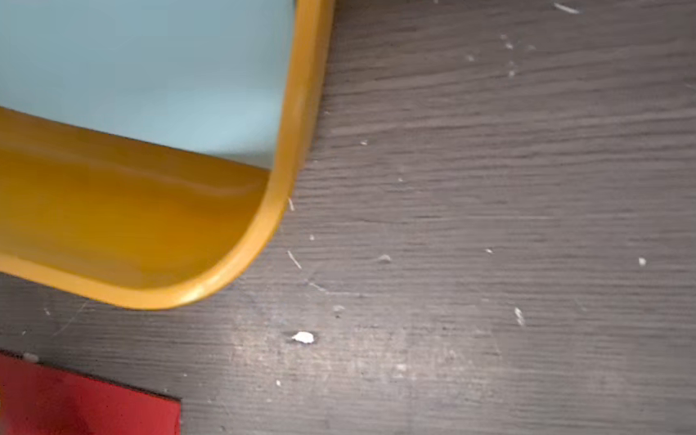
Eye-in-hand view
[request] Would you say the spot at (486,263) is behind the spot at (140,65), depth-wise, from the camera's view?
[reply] Yes.
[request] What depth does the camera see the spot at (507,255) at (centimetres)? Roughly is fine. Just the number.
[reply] 20
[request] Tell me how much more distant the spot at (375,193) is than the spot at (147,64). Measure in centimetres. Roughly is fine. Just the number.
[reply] 3
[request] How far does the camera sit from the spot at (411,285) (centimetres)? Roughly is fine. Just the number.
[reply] 21
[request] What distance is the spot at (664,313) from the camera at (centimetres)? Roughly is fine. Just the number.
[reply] 19
